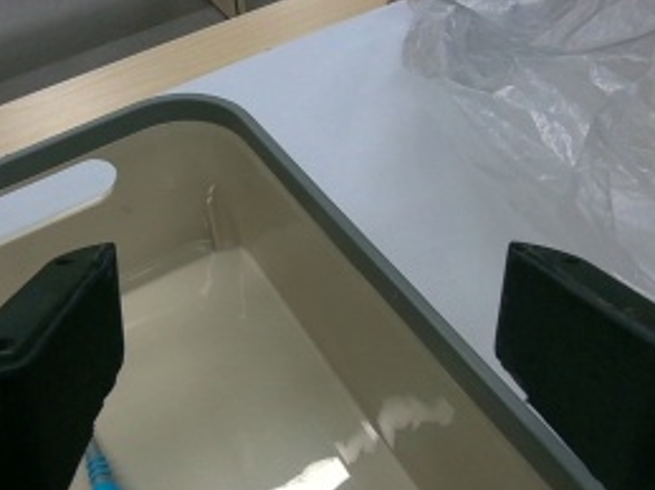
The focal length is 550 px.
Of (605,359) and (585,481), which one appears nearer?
(605,359)

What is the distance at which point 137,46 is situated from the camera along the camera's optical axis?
1.725 m

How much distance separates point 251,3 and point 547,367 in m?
1.944

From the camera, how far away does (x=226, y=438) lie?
0.219 metres

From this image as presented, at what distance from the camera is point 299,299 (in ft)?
0.783

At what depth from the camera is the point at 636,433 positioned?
7.7 cm

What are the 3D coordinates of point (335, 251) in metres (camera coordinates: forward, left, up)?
(0.185, -0.002, -0.002)

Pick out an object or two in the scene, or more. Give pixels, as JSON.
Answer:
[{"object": "bag", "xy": [646, 125]}]

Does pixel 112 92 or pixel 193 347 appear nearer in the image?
pixel 193 347

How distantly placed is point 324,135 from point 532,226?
12.9cm

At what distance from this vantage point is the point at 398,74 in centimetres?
37.6

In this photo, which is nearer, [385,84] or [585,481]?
[585,481]

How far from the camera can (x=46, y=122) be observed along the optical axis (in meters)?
0.390

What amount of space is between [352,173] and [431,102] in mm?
80

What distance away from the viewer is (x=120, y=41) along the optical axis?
175.4 centimetres

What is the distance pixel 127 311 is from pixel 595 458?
0.716ft

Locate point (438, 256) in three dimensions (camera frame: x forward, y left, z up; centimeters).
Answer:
(27.8, -5.4, -0.5)

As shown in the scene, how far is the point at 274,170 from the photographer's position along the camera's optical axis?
20.4 cm
